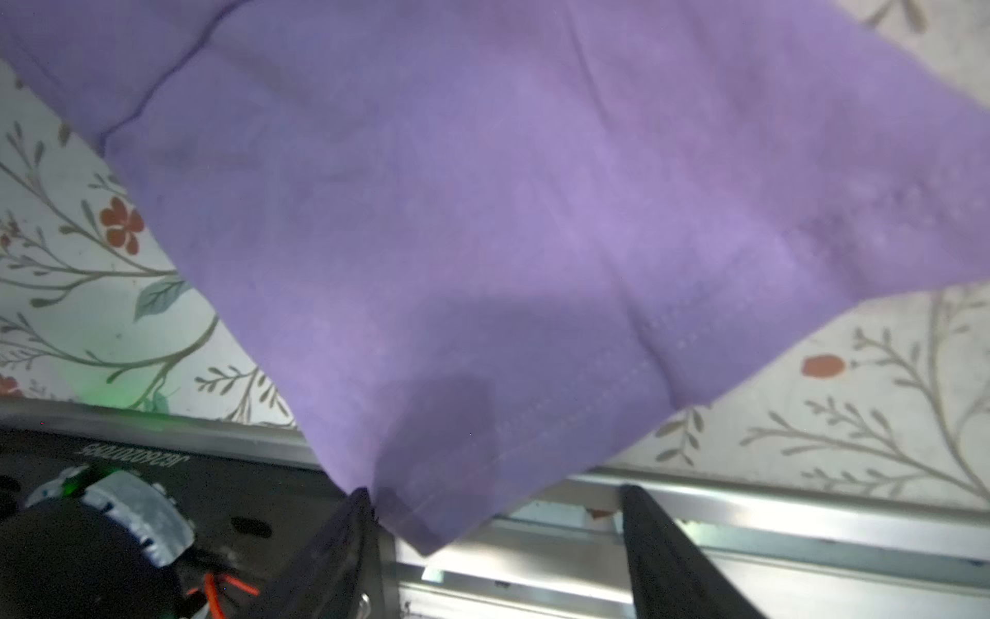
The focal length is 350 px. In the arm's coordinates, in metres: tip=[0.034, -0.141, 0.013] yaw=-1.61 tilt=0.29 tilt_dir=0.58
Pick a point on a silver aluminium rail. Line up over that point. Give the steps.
Silver aluminium rail: pixel (804, 514)
Where the gripper would land: (496, 492)
Error right in the image ≈ 0.079 m
Error up in the image ≈ 0.003 m
Image right, in the arm's axes = (cos(yaw), sin(yaw)) = (cos(-1.61), sin(-1.61)) = (-0.039, -0.999)
Image up, in the arm's axes = (-sin(yaw), cos(yaw)) = (0.999, -0.039)
Move = error right × image right + error up × image up = 0.079 × (-0.039, -0.999) + 0.003 × (0.999, -0.039) = (0.000, -0.079) m
New position = tip + move = (0.034, -0.141) + (0.000, -0.079) = (0.034, -0.220) m
Distance to move = √(0.000² + (-0.079)²) = 0.079 m
Lined up already (within 0.02 m)? 0.079 ≥ 0.02, so no
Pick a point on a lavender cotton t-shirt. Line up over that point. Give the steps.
Lavender cotton t-shirt: pixel (482, 215)
Where the gripper would land: (496, 492)
Error right in the image ≈ -0.004 m
Error up in the image ≈ 0.072 m
Image right, in the arm's axes = (cos(yaw), sin(yaw)) = (cos(-1.61), sin(-1.61)) = (-0.039, -0.999)
Image up, in the arm's axes = (-sin(yaw), cos(yaw)) = (0.999, -0.039)
Move = error right × image right + error up × image up = -0.004 × (-0.039, -0.999) + 0.072 × (0.999, -0.039) = (0.072, 0.001) m
New position = tip + move = (0.034, -0.141) + (0.072, 0.001) = (0.106, -0.140) m
Distance to move = √(0.072² + 0.001²) = 0.072 m
Lined up already (within 0.02 m)? 0.072 ≥ 0.02, so no
